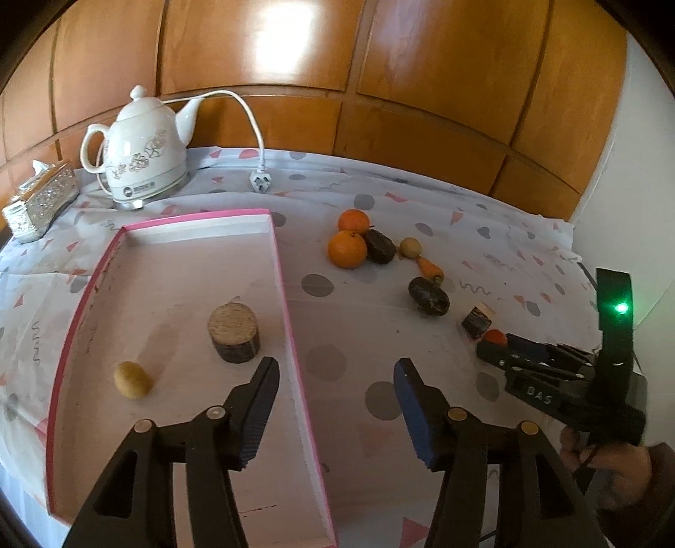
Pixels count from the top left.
### Need the farther of pixel 514,415 and pixel 457,197 from the camera.
pixel 457,197

### Along the camera's depth axis, how much farther is pixel 531,261 than pixel 327,321? [mm] Roughly is fine.
180

### Distance from camera to pixel 330,164 minus distance to pixel 378,399: what is it? [mm] Roughly is fine.
268

### Estimate how far from the lens pixel 484,164 is. [mm] Roughly is fine.
464

